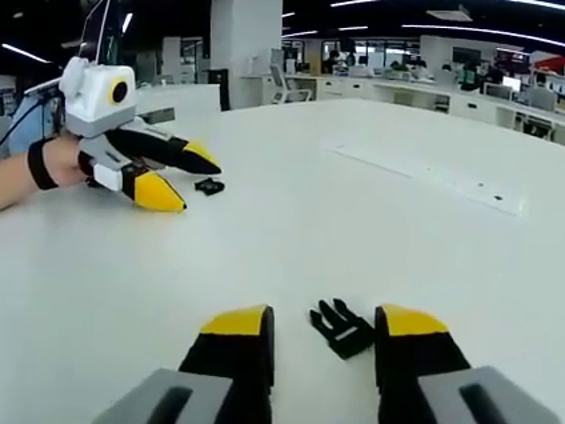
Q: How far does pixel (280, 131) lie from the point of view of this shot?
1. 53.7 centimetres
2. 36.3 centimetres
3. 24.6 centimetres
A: 1
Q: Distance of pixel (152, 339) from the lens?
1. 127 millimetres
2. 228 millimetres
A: 1
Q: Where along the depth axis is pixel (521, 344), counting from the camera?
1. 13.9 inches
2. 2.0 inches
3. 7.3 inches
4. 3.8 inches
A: 4
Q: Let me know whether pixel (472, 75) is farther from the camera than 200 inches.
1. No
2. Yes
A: 1
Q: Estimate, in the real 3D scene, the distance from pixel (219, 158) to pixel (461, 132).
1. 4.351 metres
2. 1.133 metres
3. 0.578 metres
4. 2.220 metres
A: 3
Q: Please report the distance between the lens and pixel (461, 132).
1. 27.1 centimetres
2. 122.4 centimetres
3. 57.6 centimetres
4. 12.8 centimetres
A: 3
